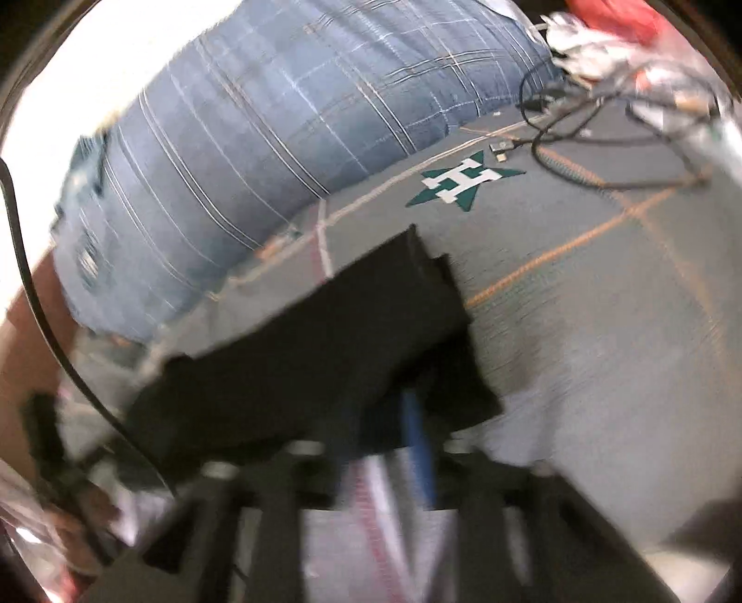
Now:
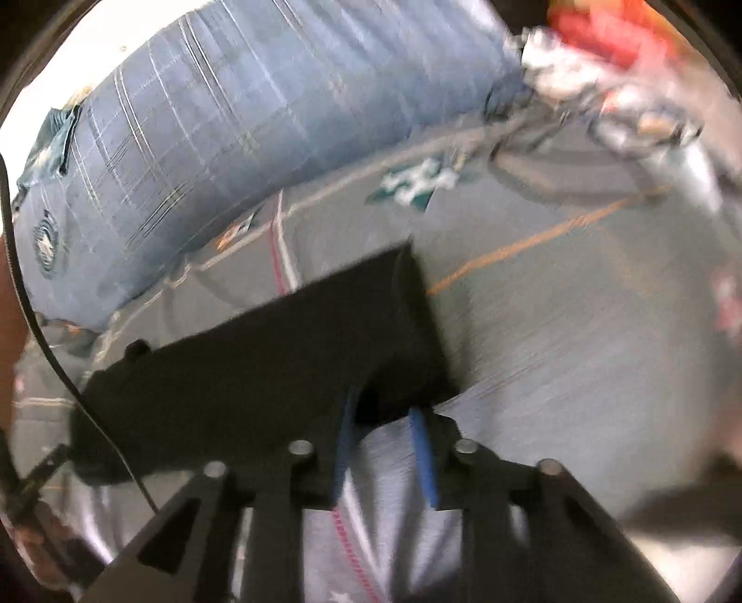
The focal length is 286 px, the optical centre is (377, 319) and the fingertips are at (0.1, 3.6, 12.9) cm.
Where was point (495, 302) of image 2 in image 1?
[547, 308]
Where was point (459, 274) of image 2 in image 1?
[507, 280]
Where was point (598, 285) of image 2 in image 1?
[652, 284]
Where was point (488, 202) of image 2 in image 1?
[533, 200]
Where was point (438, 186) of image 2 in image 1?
[481, 186]
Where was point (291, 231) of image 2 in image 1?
[333, 240]
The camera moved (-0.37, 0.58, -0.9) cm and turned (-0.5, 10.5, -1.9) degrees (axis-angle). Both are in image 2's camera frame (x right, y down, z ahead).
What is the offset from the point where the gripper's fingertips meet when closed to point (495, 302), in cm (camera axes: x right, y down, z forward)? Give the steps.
Match in image 1: (547, 308)
Lens distortion: too large to triangulate
Depth ~ 16.3 cm
Right of the camera ~ 7.2 cm
Down from the camera ~ -1.0 cm
From the fingertips = (right, down, depth) - fingertips = (7.2, -1.0, 16.3) - (0.1, 3.6, 12.9) = (7.1, -4.6, 3.4) cm
Would closing now pinch that exact spot? no
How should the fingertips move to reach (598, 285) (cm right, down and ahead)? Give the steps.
Match in image 1: (652, 284)
Lens distortion: too large to triangulate
Depth ~ 14.5 cm
Right of the camera ~ 14.5 cm
Down from the camera ~ -2.2 cm
From the fingertips = (right, down, depth) - fingertips = (14.5, -2.2, 14.5) - (0.1, 3.6, 12.9) = (14.4, -5.8, 1.6) cm
Would closing now pinch that exact spot? no
